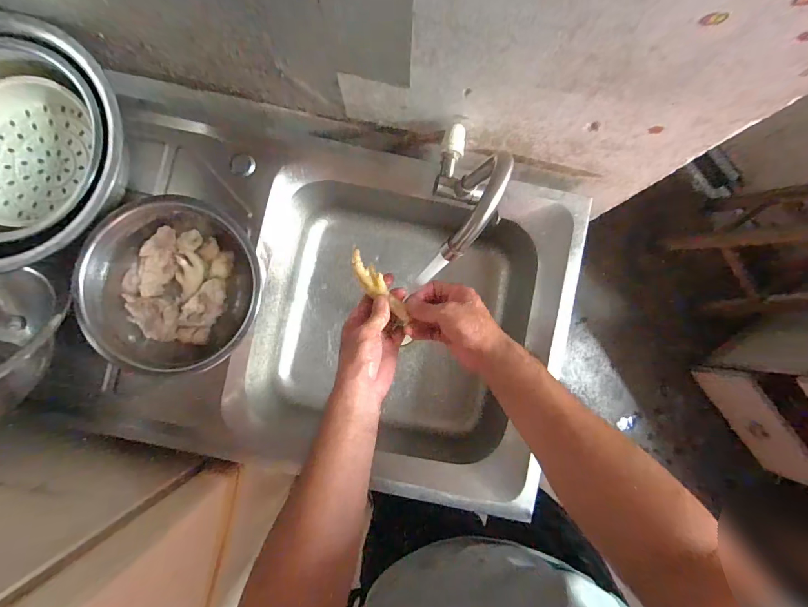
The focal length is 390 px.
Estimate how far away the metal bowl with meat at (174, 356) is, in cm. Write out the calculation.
Edge pixels: (71, 285), (261, 285)
True size ≈ 26.2 cm
Size in pixels = 261 − 71 = 190 px
Depth = focal length × true size ÷ size in pixels = 390 × 26.2 ÷ 190 = 53.8 cm
